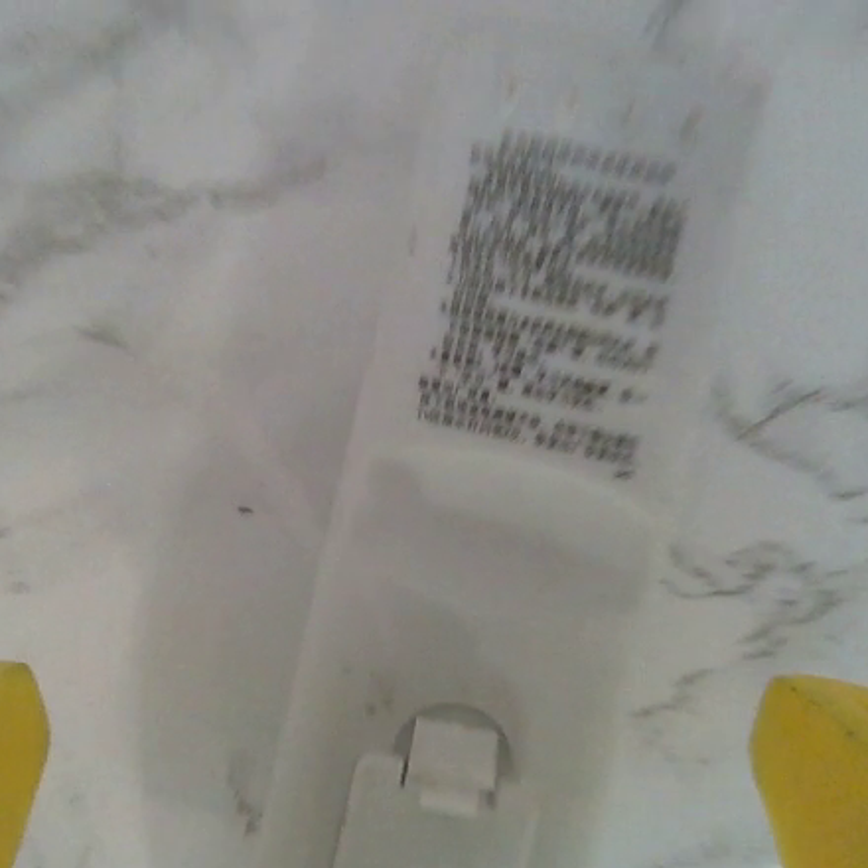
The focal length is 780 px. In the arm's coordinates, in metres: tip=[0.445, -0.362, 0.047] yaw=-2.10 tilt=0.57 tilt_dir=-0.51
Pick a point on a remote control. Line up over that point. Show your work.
Remote control: at (535, 555)
Spot straight below the gripper: (401, 690)
Offset right in the image ~ 0.018 m
Offset up in the image ~ 0.019 m
Image right, in the arm's axes = (cos(yaw), sin(yaw)) = (cos(-2.10), sin(-2.10)) = (-0.505, -0.863)
Image up, in the arm's axes = (-sin(yaw), cos(yaw)) = (0.863, -0.505)
Move = offset right * image right + offset up * image up = 0.018 * (-0.505, -0.863) + 0.019 * (0.863, -0.505) = (0.007, -0.025) m
New position = tip + move = (0.445, -0.362) + (0.007, -0.025) = (0.452, -0.387) m
Distance to move = sqrt(0.007**2 + (-0.025)**2) = 0.026 m
Lined up before moving (within 0.02 m)? 0.026 >= 0.02, so no
